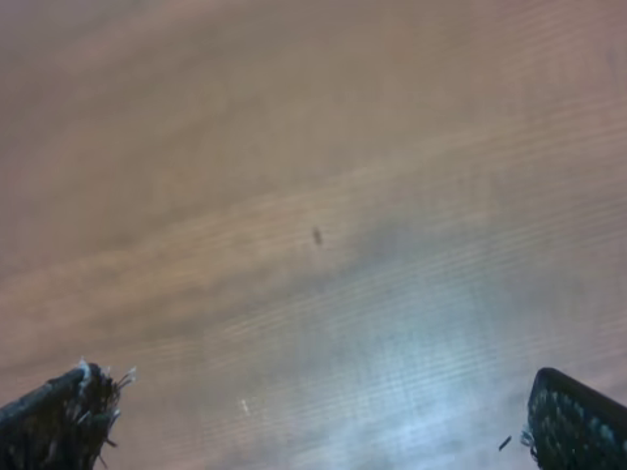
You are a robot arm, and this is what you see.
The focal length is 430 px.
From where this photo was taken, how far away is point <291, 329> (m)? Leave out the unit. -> 0.256
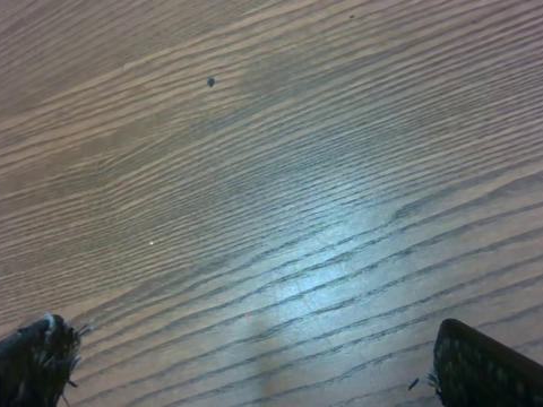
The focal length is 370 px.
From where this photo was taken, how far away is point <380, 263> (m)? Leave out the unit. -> 0.185
